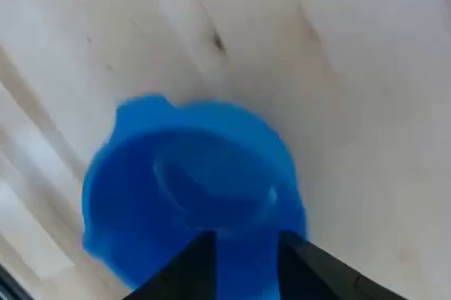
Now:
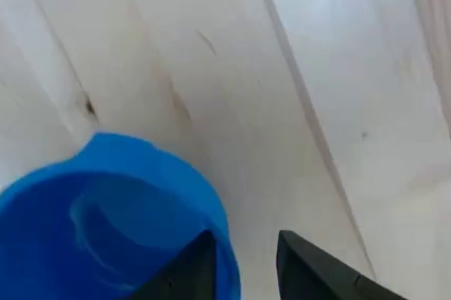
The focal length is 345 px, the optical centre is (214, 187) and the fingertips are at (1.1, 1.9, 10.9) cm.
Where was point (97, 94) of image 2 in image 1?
[226, 30]
